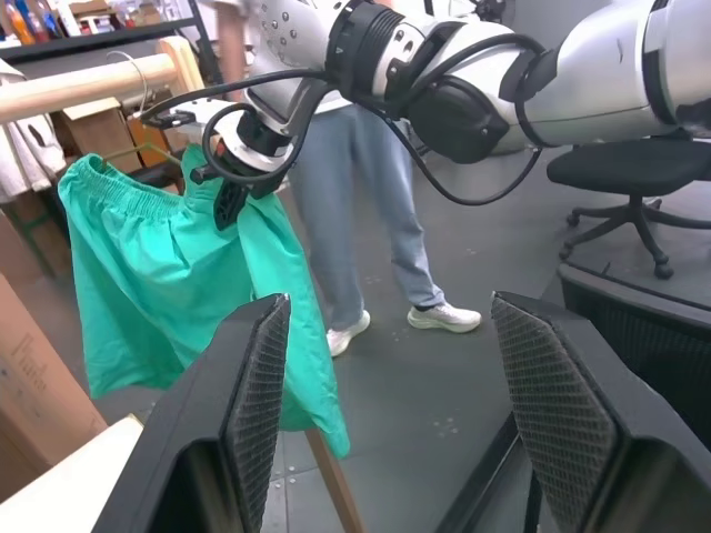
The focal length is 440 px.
**Using depth, how far is the point at <230, 222> from the shorts near <183, 282>, in cm?**
8.2 cm.

**Tell me how far into the scene the shorts near <183, 282> sits, measured from the camera. In cm, please.**
44.0 cm.

**Using depth, how far is the point at <247, 512> from the point at <613, 302>, in cm?**
36.7 cm.

